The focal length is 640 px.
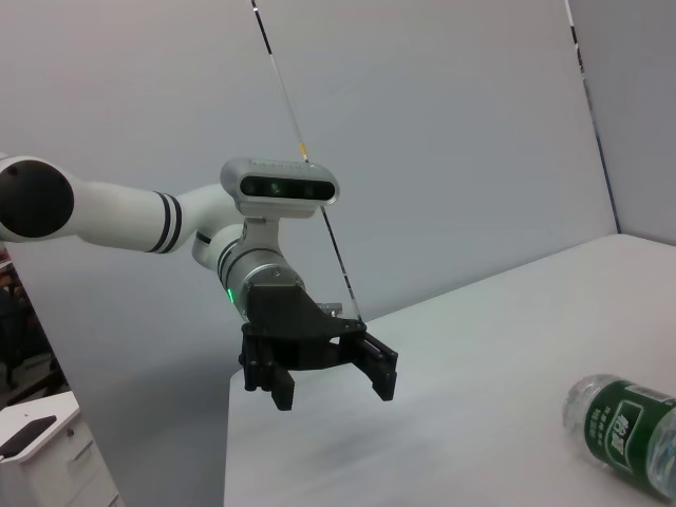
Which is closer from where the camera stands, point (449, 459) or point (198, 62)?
point (449, 459)

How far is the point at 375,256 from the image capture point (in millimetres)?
900

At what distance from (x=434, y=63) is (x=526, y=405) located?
1.592 ft

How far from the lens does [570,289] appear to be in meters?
0.797

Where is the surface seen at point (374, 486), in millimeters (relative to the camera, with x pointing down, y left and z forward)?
(190, -24, 528)

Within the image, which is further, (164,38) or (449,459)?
(164,38)

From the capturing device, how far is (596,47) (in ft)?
2.773

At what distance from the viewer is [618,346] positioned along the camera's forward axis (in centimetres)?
62.7

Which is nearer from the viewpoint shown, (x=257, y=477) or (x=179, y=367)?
(x=257, y=477)

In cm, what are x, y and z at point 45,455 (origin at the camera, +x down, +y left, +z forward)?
(46.9, 69.8, 150.7)

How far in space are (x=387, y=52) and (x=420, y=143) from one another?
0.128 metres

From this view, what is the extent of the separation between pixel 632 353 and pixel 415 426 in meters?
0.215

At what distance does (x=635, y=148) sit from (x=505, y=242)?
8.18 inches

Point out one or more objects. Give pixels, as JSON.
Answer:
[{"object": "clear bottle", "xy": [628, 427]}]

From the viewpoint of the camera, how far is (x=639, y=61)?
30.31 inches

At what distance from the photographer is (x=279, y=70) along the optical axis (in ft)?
2.712

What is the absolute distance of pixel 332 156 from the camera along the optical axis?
33.87 inches

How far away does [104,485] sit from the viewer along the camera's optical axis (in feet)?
5.420
